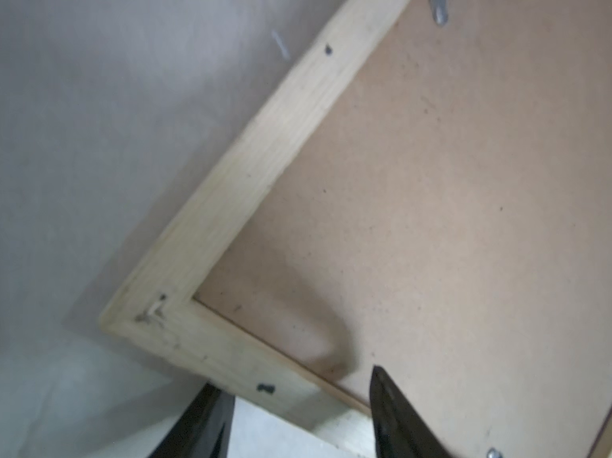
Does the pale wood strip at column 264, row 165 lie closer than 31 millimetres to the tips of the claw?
No
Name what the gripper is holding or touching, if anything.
Possibly the pale wooden frame edge
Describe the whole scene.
A flat brown panel with a pale wooden frame lies at an angle on a plain grey surface, with one corner of the frame at the left. Two dark gripper fingers reach in from the bottom, on either side of the lower strip of the frame. Small dark marks dot the wood, and a small metallic piece is visible near the top of the panel.
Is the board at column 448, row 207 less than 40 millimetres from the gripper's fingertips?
No
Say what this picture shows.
A brown board edged with pale wooden strips rests on a grey surface, with two dark gripper fingers at the bottom of the view.
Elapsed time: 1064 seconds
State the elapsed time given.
1064 seconds
